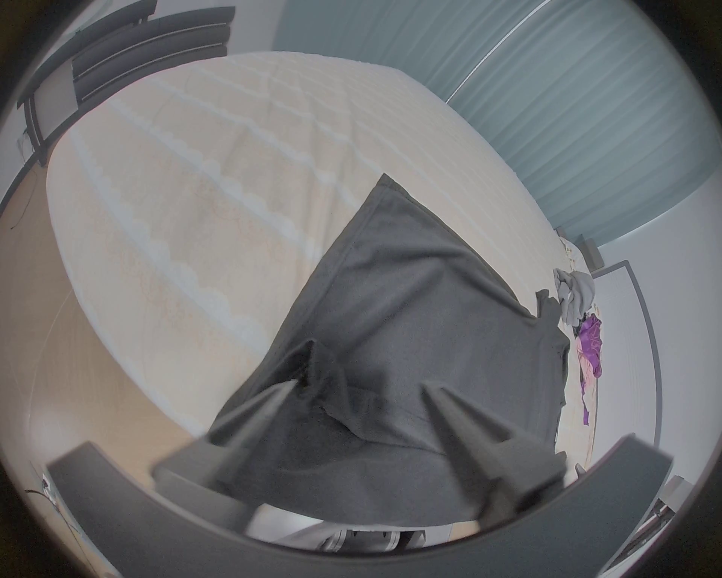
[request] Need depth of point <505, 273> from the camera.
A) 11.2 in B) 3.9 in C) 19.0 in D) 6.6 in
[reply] A
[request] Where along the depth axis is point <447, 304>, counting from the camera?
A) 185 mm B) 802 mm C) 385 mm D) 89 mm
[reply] A
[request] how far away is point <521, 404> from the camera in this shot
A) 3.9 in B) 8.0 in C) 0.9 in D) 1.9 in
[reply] B
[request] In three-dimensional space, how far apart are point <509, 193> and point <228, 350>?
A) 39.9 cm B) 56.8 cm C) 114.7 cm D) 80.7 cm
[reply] D
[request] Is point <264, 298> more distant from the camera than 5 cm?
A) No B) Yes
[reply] B
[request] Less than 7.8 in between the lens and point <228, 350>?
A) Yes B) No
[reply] A
